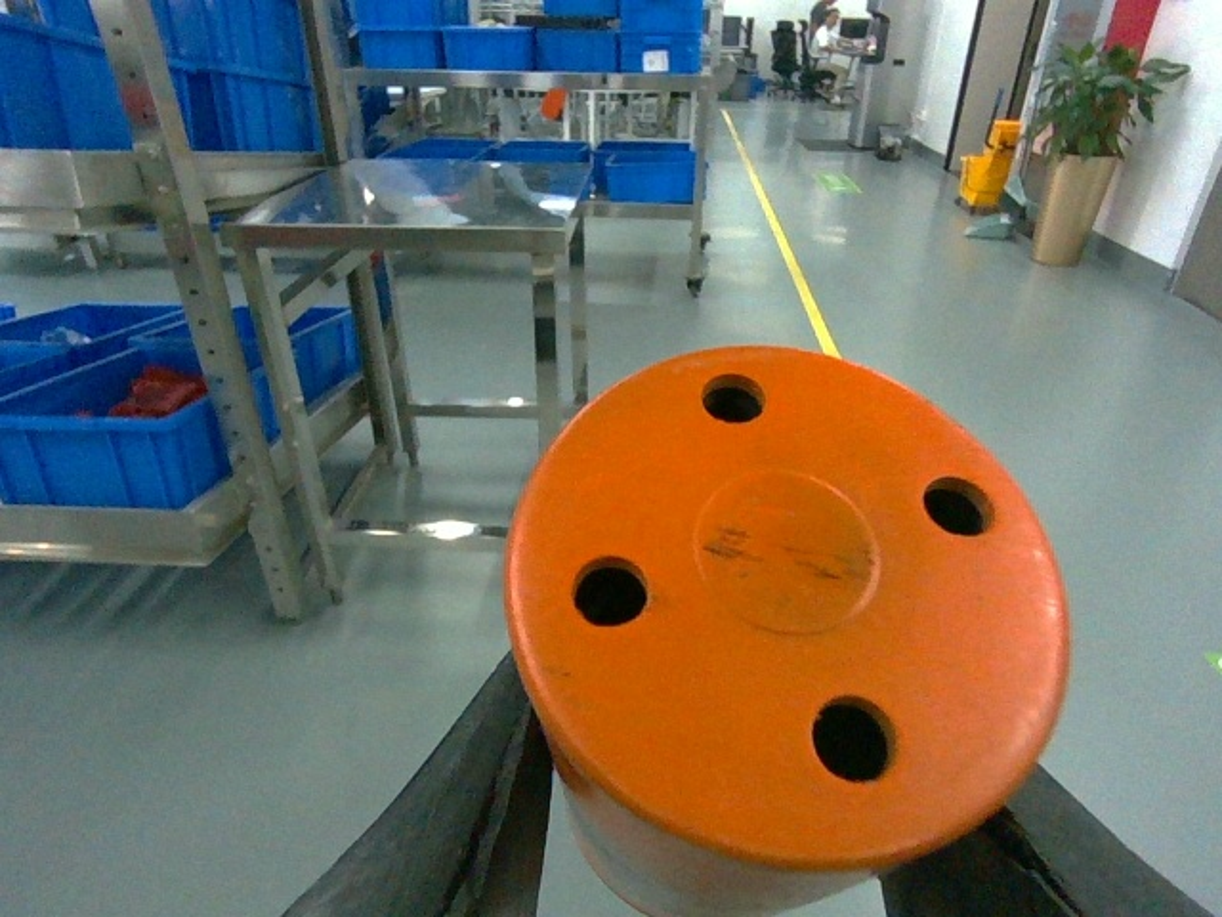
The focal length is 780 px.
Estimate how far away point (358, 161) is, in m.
1.704
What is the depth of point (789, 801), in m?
0.063
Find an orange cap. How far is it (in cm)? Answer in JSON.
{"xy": [787, 612], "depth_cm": 6.4}
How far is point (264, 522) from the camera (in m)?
1.421
